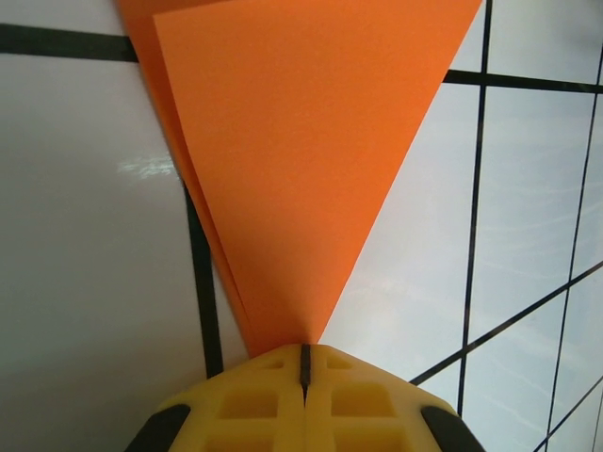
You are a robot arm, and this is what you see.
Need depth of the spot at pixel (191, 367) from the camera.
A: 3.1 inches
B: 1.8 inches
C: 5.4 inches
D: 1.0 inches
A: 3.1 inches
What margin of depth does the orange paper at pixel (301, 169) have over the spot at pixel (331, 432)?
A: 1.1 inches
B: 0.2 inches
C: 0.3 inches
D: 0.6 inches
A: 1.1 inches
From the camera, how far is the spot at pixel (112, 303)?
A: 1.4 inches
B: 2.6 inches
B: 2.6 inches
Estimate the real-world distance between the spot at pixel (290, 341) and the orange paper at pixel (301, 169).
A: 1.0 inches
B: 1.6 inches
B: 1.6 inches
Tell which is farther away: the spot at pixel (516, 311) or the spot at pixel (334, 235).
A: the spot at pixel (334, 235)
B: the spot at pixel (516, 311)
B: the spot at pixel (516, 311)
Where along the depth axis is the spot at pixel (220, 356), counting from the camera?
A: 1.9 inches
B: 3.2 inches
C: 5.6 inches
B: 3.2 inches
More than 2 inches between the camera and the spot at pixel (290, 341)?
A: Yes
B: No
A: Yes
